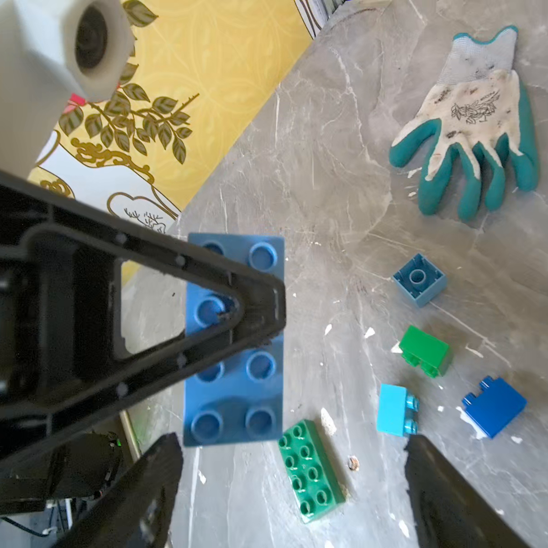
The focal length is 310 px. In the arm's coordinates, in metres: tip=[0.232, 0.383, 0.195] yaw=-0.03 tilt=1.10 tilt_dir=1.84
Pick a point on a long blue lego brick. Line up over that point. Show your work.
Long blue lego brick: at (234, 394)
Where the gripper would land: (411, 471)
Offset right in the image ≈ -0.018 m
Offset up in the image ≈ 0.016 m
Image right, in the arm's axes = (cos(yaw), sin(yaw)) = (cos(-0.03), sin(-0.03)) = (1.000, -0.030)
Image up, in the arm's axes = (-sin(yaw), cos(yaw)) = (0.030, 1.000)
Move = offset right × image right + offset up × image up = -0.018 × (1.000, -0.030) + 0.016 × (0.030, 1.000) = (-0.018, 0.017) m
New position = tip + move = (0.232, 0.383) + (-0.018, 0.017) = (0.214, 0.400) m
Length of the move = √((-0.018)² + 0.017²) = 0.025 m
Lined up already (within 0.02 m)? 0.025 ≥ 0.02, so no
